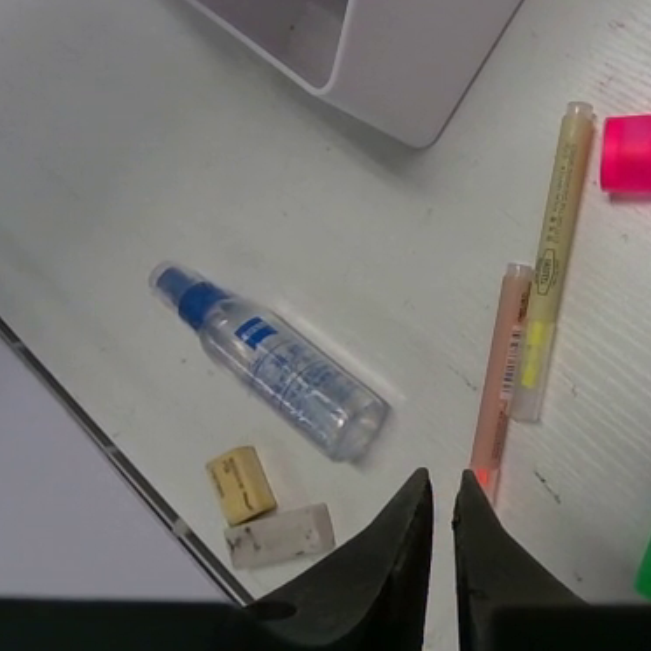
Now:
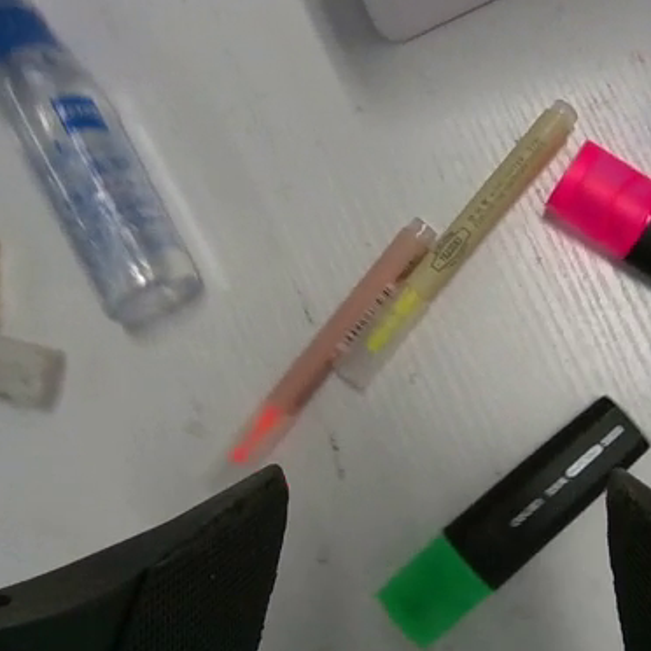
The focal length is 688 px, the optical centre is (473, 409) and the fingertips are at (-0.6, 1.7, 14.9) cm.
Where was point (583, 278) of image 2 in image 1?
out of view
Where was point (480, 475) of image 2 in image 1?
out of view
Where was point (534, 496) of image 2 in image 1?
out of view
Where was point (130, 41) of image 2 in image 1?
[267, 264]
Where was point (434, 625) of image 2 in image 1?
out of view
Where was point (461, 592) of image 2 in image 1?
out of view
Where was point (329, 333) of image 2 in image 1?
[490, 390]
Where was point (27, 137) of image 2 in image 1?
[233, 365]
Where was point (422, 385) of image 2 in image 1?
[585, 392]
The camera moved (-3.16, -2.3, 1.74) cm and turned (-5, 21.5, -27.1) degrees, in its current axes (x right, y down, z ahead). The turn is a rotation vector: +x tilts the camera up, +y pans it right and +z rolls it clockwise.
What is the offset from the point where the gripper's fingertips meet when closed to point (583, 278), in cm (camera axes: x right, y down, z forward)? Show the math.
Match in image 1: out of view, so can't triangulate
Depth by eye ≈ 23.9 cm
Right of the camera = (x − centre x) × depth ÷ focal length = (583 − 473) × 23.9 ÷ 688 = 3.8 cm
Down from the camera = (y − centre y) × depth ÷ focal length = (278 − 409) × 23.9 ÷ 688 = -4.6 cm
Offset = (right, down, depth) − fingertips = (3.8, -4.6, 23.9) − (-0.6, 1.7, 14.9) = (4.4, -6.3, 9.0) cm
Would the fingertips close on that exact spot? no
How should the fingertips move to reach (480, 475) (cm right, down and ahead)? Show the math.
Match in image 1: out of view, so can't triangulate
Depth by eye ≈ 24.3 cm
Right of the camera = (x − centre x) × depth ÷ focal length = (480 − 473) × 24.3 ÷ 688 = 0.2 cm
Down from the camera = (y − centre y) × depth ÷ focal length = (475 − 409) × 24.3 ÷ 688 = 2.3 cm
Offset = (right, down, depth) − fingertips = (0.2, 2.3, 24.3) − (-0.6, 1.7, 14.9) = (0.8, 0.6, 9.4) cm
Would the fingertips close on that exact spot? no
